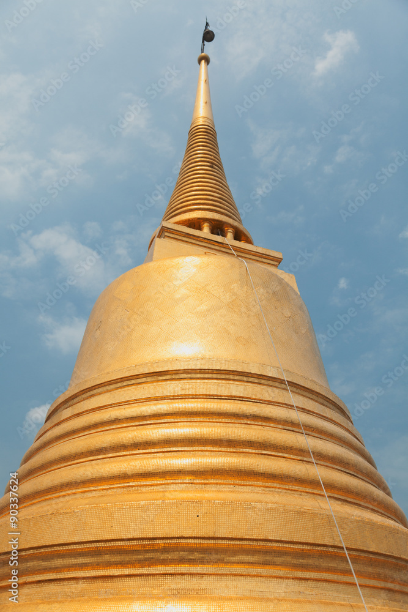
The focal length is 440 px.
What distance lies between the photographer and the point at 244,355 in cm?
597

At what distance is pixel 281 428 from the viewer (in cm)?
509

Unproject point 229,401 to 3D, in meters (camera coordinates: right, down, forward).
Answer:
(0.29, 1.12, 5.18)

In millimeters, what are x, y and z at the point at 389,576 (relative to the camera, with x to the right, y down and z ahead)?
(1775, 2578, 4238)

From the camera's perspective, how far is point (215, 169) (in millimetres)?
11555

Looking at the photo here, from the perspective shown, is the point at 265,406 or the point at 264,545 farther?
the point at 265,406

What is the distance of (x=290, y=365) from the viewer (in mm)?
6328

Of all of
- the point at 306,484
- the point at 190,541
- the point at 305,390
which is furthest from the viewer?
the point at 305,390

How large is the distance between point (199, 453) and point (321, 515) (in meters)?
1.30

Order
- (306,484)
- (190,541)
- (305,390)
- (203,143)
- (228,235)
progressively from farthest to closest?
(203,143) → (228,235) → (305,390) → (306,484) → (190,541)

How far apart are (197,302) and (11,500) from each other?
11.2ft

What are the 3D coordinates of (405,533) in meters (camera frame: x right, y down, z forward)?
(2.05, 2.32, 4.52)

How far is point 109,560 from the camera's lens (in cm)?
382

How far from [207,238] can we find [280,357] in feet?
11.2

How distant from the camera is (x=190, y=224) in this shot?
1018cm

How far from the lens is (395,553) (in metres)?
4.29

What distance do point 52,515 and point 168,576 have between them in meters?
1.24

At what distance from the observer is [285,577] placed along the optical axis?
3.76 meters

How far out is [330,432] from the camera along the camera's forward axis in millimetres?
5492

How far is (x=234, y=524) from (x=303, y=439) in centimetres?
151

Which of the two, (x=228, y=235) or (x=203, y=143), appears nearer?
(x=228, y=235)

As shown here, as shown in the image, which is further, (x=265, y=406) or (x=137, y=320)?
(x=137, y=320)

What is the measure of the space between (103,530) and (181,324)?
2962mm
